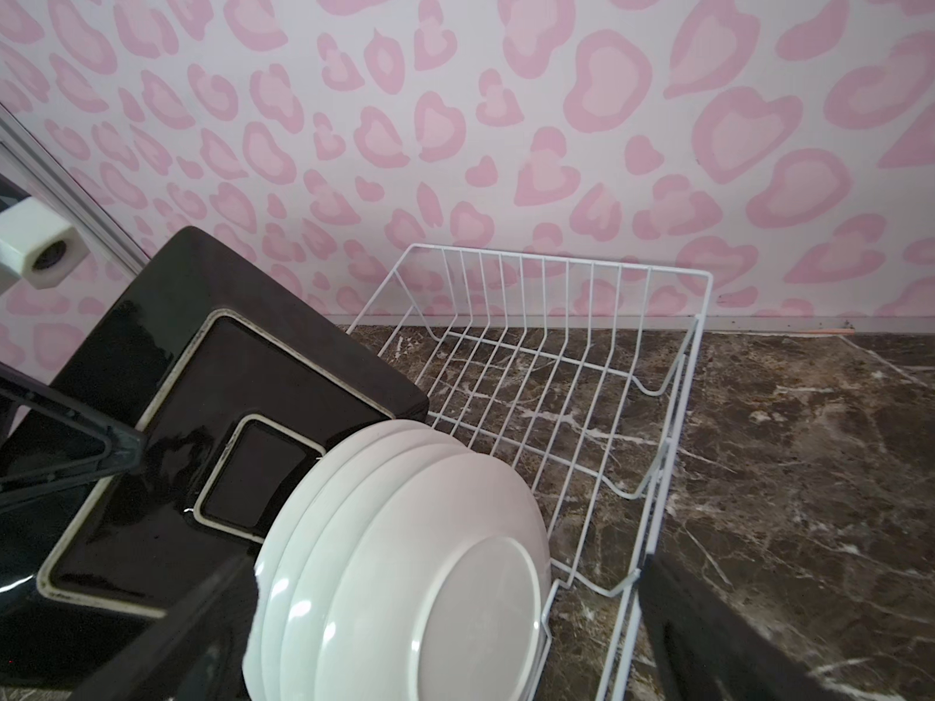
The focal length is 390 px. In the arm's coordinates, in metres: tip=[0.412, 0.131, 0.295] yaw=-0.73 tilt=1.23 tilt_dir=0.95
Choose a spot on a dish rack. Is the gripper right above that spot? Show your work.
Dish rack: at (547, 349)
Spot straight below the gripper: (556, 689)
Error right in the image ≈ 0.045 m, ignoring height (the point only appears left of the landing spot because of the viewpoint)
Error up in the image ≈ 0.309 m
Image right, in the arm's axes = (cos(yaw), sin(yaw)) = (cos(-0.73), sin(-0.73)) = (0.745, -0.667)
Image up, in the arm's axes = (-sin(yaw), cos(yaw)) = (0.667, 0.745)
Move = error right * image right + error up * image up = 0.045 * (0.745, -0.667) + 0.309 * (0.667, 0.745) = (0.240, 0.200) m
Target = tip + move = (0.412, 0.131) + (0.240, 0.200) = (0.652, 0.331) m
Length of the move = sqrt(0.240^2 + 0.200^2) = 0.312 m
Lined up (within 0.02 m)? 0.312 >= 0.02, so no
